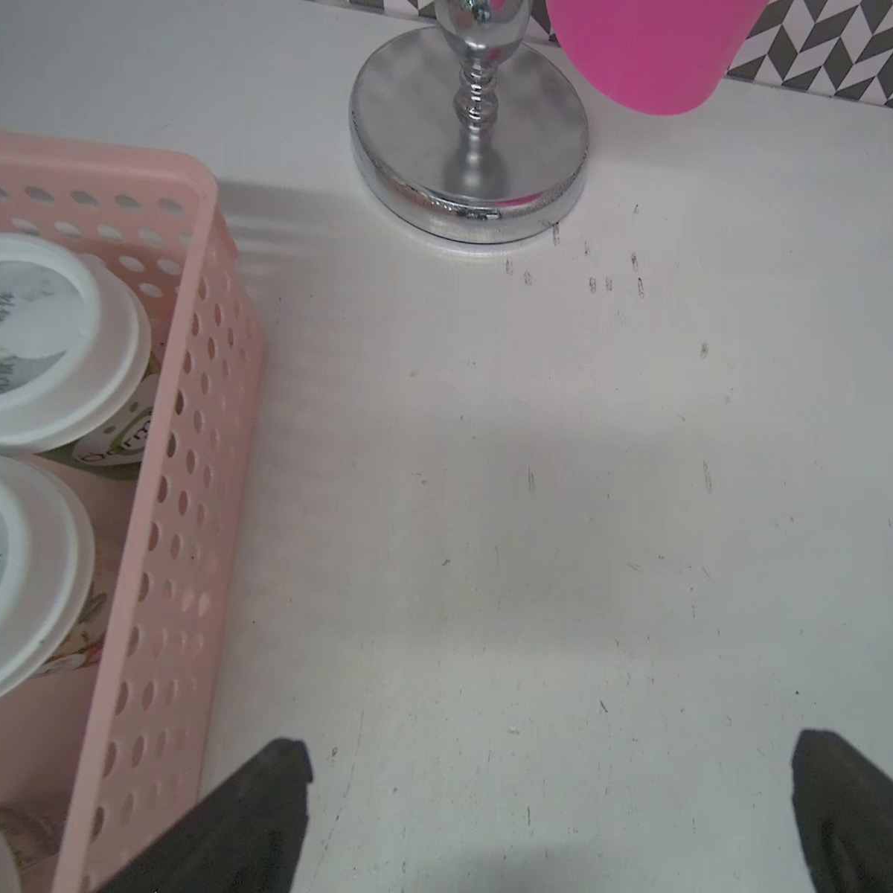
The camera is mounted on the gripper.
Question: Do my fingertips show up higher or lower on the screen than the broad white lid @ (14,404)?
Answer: lower

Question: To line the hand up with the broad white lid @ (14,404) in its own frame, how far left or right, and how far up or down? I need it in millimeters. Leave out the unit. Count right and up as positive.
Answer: [-160, 35]

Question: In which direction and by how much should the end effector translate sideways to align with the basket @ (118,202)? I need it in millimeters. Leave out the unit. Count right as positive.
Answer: -157

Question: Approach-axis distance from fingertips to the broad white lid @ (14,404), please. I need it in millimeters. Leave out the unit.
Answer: 82

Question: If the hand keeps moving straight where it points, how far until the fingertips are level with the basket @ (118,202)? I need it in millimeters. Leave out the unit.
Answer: 147

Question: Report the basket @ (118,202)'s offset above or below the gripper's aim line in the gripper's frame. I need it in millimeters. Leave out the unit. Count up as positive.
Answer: 87

